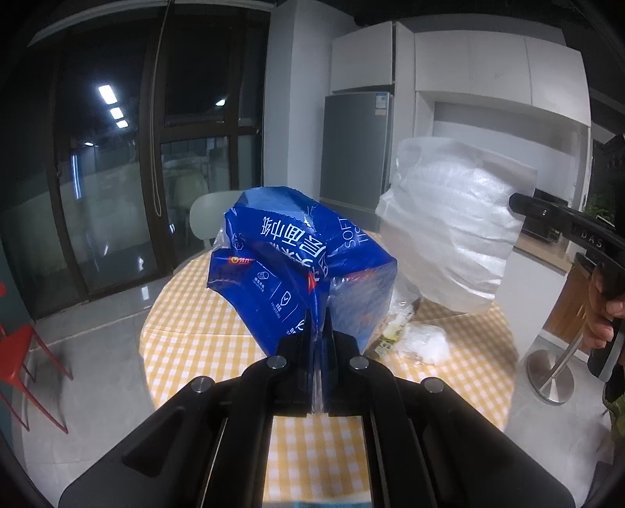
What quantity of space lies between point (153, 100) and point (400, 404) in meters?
1.94

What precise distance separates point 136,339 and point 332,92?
2060 mm

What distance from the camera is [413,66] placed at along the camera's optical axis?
41.72 inches

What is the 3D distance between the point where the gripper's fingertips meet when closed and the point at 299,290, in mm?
18

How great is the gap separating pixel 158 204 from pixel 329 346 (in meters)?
1.82

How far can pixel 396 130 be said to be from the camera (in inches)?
46.59

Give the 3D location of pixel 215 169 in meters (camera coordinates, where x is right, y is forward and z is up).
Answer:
(-0.804, 1.713, 0.701)

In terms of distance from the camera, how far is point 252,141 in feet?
5.70

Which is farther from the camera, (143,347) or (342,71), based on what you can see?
(342,71)

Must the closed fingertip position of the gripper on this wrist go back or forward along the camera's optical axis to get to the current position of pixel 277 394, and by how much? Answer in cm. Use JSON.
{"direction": "back", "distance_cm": 6.3}

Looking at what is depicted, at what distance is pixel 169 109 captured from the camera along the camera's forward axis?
125.3 centimetres

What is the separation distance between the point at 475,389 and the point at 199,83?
2.12 meters

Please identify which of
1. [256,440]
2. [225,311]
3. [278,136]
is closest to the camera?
[256,440]

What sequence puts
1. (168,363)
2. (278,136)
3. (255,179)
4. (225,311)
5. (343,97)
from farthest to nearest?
(255,179), (278,136), (343,97), (225,311), (168,363)

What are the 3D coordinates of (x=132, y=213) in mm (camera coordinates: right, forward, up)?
(-1381, 1394, 329)

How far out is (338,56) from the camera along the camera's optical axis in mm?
1237

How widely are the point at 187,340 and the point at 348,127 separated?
54.51 inches

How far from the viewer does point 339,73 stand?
129.0 centimetres

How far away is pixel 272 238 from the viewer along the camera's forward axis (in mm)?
142

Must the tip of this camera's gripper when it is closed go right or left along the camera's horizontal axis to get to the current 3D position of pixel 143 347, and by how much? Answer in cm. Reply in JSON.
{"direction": "left", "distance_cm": 27.0}

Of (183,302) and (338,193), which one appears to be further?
(338,193)

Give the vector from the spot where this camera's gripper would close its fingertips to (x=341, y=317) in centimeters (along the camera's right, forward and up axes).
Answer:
(1.4, -0.2, 0.2)

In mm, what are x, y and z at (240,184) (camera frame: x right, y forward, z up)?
(-622, 1830, 593)

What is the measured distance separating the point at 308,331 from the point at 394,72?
1.49 m

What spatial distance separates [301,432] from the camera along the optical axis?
209 millimetres

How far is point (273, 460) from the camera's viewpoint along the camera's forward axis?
0.571 feet

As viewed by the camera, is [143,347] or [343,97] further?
[343,97]
